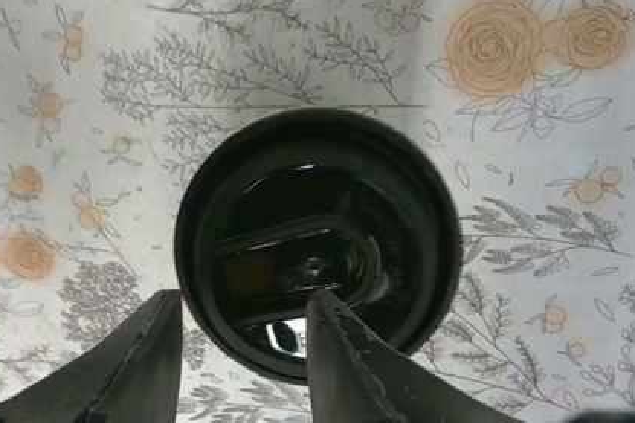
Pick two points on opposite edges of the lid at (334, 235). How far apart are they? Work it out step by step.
Physical size ≈ 8.6 cm
Edge pixels: (179, 280), (450, 202)
Apparent size = √((450 − 179)² + (280 − 202)²) = 282 px
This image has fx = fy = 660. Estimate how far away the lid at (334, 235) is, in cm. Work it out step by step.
Depth = focal length × physical size / apparent size = 660 × 8.6 / 282 = 20.1 cm
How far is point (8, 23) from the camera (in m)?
0.331
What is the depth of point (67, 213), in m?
0.347
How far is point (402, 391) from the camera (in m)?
0.091
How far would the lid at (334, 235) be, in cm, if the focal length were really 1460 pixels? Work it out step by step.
Depth = focal length × physical size / apparent size = 1460 × 8.6 / 282 = 44.5 cm
